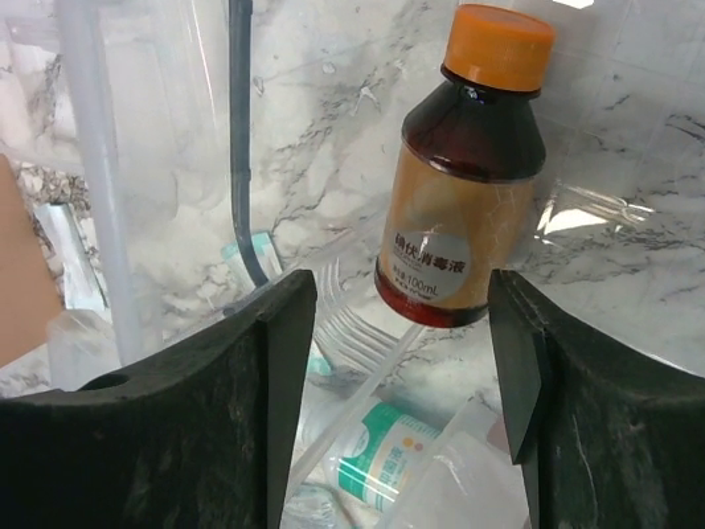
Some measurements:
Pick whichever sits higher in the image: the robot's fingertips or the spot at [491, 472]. the robot's fingertips
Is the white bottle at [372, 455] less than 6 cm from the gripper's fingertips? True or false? false
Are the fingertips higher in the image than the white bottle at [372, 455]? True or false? true
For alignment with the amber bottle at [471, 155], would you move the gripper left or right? right
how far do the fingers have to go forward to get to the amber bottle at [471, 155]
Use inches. 1.0 in
